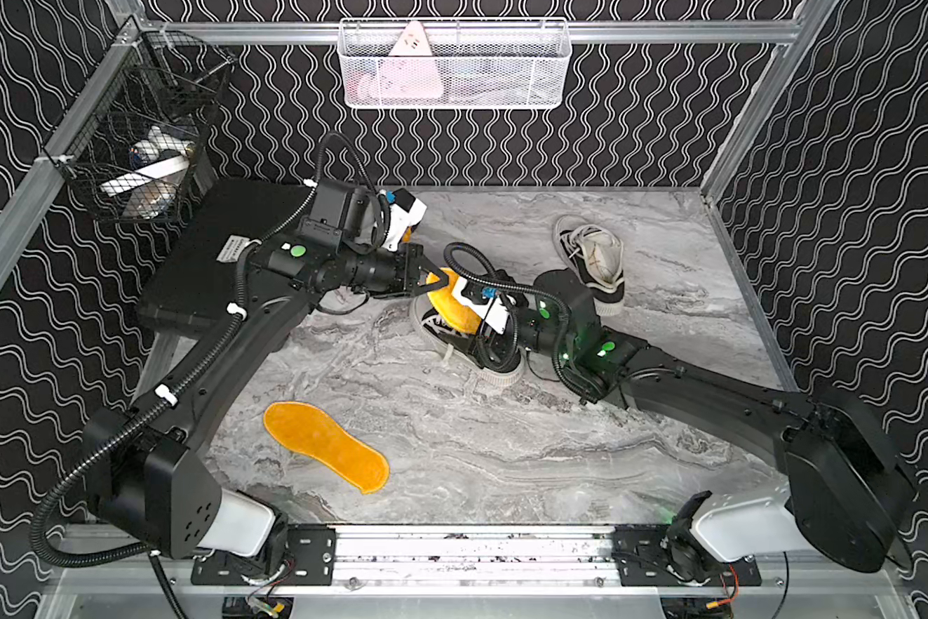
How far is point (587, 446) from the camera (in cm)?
86.5
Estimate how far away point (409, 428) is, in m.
0.882
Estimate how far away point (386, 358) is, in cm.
96.6
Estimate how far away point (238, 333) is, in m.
0.484
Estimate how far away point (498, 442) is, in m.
0.865
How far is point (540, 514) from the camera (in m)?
0.799
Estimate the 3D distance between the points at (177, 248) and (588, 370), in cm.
87.6
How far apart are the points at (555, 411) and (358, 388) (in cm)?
34.7
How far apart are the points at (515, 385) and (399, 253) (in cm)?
39.5
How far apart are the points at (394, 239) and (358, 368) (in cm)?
36.2
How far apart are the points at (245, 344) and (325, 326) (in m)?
0.519
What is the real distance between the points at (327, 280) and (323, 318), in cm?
46.6
